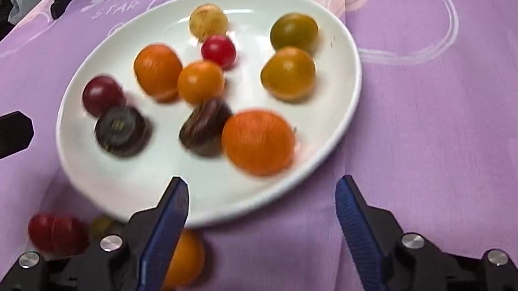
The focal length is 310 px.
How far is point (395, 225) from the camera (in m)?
0.09
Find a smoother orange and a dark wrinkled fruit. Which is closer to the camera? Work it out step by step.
Smoother orange: at (199, 82), depth ~ 22.2 cm
Dark wrinkled fruit: at (199, 133), depth ~ 18.8 cm
Depths: 18.8 < 22.2
Answer: dark wrinkled fruit
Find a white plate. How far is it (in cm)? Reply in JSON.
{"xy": [125, 187], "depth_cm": 19.7}
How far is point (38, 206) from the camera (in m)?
0.20
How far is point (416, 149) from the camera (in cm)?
18.4
